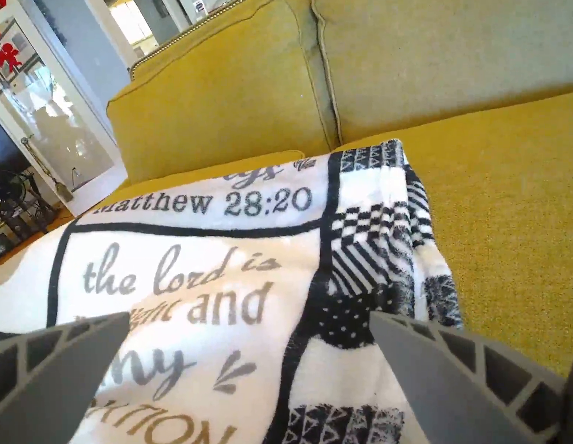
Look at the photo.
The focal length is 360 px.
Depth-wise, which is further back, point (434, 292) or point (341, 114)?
point (341, 114)

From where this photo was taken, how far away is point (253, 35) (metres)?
0.669 metres

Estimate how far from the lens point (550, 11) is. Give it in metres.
0.432 metres

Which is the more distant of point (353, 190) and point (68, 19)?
point (68, 19)

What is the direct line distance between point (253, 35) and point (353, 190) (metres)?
0.498 metres

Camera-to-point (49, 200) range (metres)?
3.735 metres

